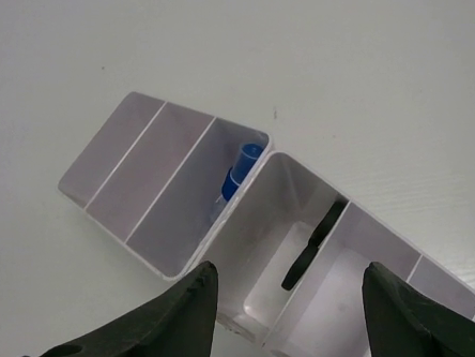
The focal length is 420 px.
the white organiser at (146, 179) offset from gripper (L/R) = left 106 mm
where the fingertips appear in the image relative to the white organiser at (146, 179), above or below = below
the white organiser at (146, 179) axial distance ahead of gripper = 139 mm
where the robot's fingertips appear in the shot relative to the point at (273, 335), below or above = above
